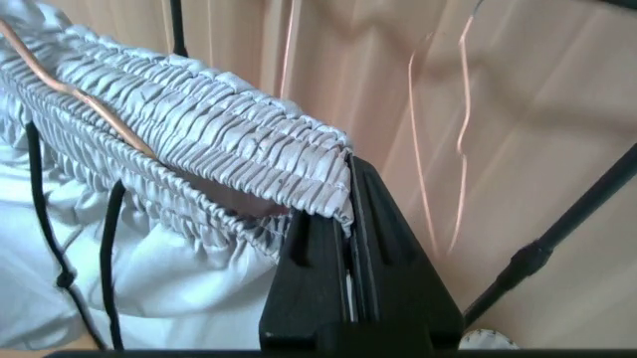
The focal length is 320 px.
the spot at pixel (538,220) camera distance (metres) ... 0.61
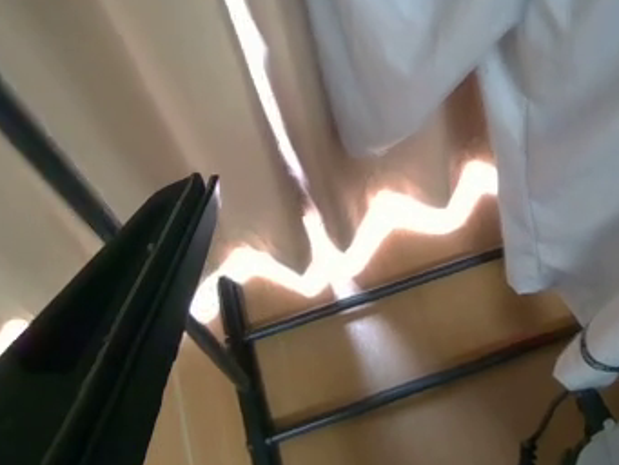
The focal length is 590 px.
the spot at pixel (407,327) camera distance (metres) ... 0.90
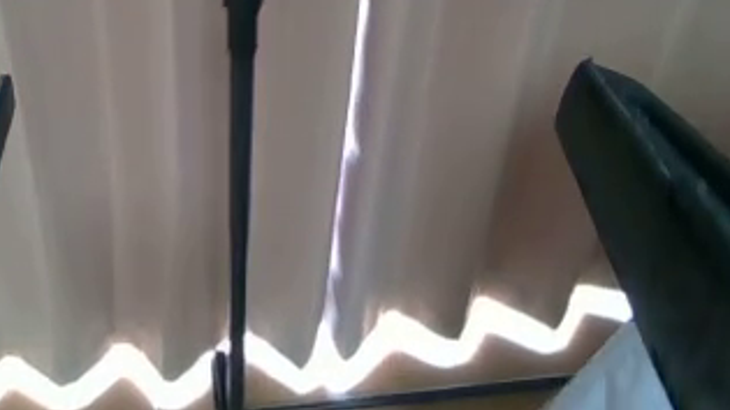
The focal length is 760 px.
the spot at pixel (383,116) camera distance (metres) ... 0.93
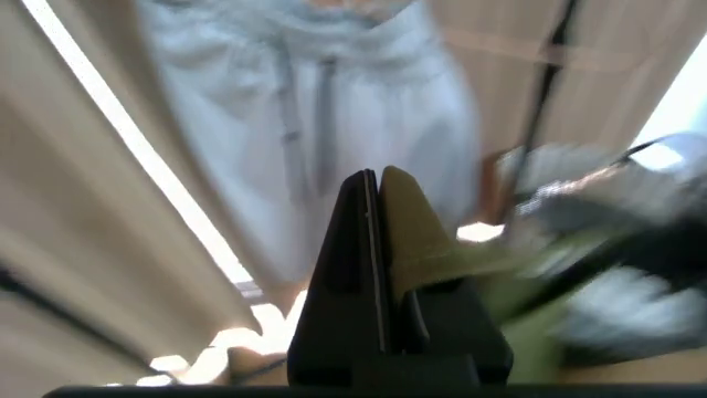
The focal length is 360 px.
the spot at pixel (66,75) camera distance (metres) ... 0.44
